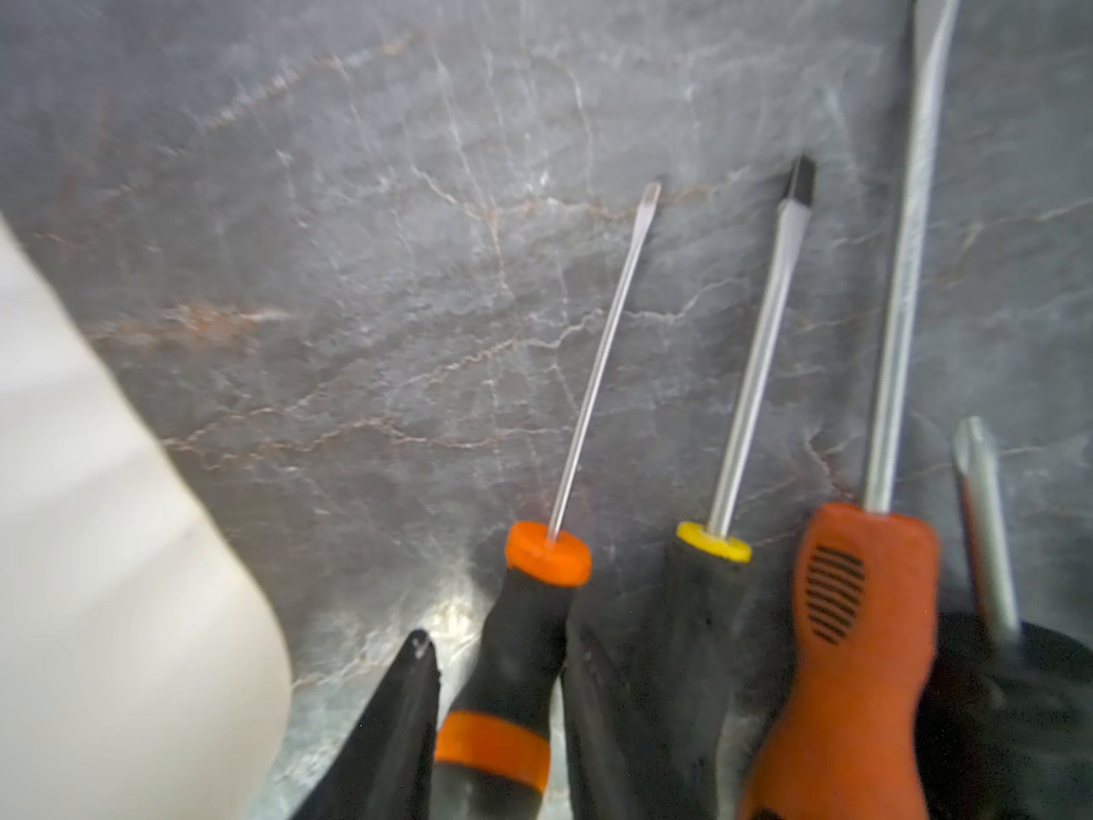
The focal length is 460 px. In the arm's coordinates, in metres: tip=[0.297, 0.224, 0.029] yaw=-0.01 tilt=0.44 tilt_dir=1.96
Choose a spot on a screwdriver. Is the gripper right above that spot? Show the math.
Screwdriver: pixel (490, 749)
Where the gripper would land: (497, 662)
Error right in the image ≈ 0.000 m
Error up in the image ≈ -0.012 m
Image right, in the arm's axes = (cos(yaw), sin(yaw)) = (cos(-0.01), sin(-0.01)) = (1.000, -0.010)
Image up, in the arm's axes = (-sin(yaw), cos(yaw)) = (0.010, 1.000)
Move = error right × image right + error up × image up = 0.000 × (1.000, -0.010) + (-0.012) × (0.010, 1.000) = (0.000, -0.012) m
Goal = tip + move = (0.297, 0.224) + (0.000, -0.012) = (0.297, 0.212) m
Distance to move = √(0.000² + (-0.012)²) = 0.012 m
Lined up (within 0.02 m)? 0.012 < 0.02, so yes
